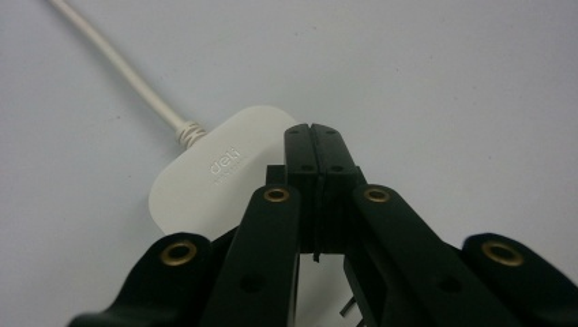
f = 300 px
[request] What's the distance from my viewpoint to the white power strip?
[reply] approximately 0.113 m
